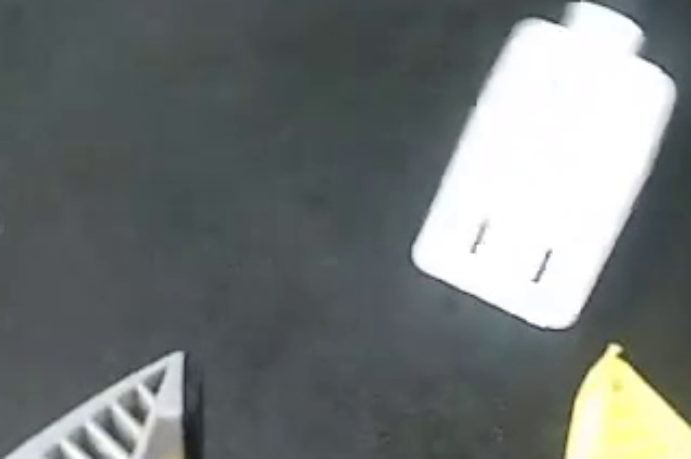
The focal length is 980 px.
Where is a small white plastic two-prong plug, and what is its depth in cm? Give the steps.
Pixel: (555, 156)
Opposite edges: (471, 118), (635, 197)
Size in the image = sqrt((635 - 471)**2 + (197 - 118)**2) = 182 px
Actual size ~ 3.1 cm
Depth = focal length * actual size / size in the image = 980 * 3.1 / 182 = 16.7 cm
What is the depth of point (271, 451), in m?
0.195
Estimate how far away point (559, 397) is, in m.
0.188
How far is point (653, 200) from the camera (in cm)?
18.6
